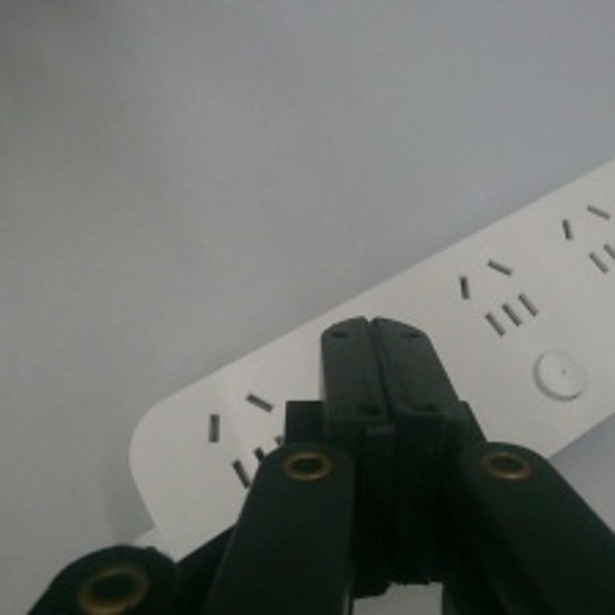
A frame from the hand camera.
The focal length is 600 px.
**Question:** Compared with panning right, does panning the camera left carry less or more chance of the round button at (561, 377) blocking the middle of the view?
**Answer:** less

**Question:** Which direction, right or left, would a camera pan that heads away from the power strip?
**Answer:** left

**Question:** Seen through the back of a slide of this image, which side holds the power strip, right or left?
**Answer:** left

